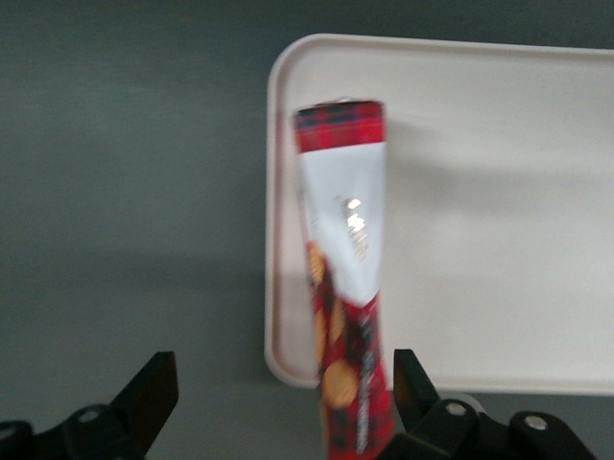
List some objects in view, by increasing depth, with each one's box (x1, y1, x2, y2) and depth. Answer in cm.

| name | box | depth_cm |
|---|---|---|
| red plaid cookie package | [294, 100, 394, 460] | 17.1 |
| white plastic tray | [266, 34, 614, 395] | 28.8 |

